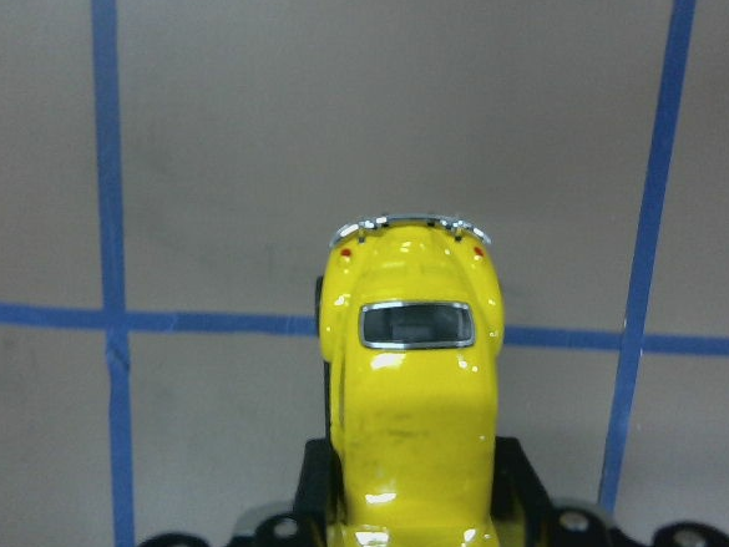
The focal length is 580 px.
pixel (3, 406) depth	274 mm
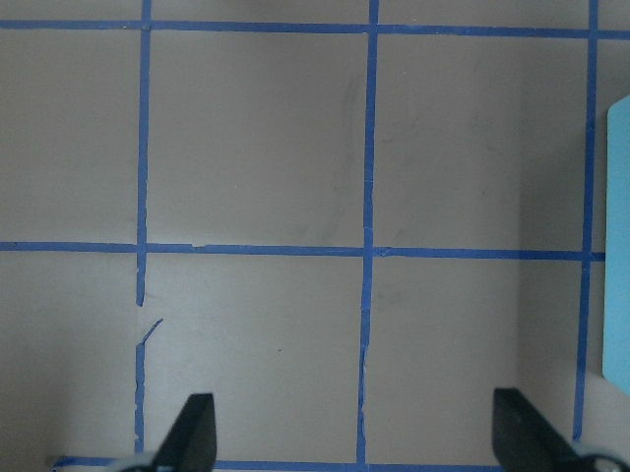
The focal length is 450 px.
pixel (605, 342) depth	488 mm
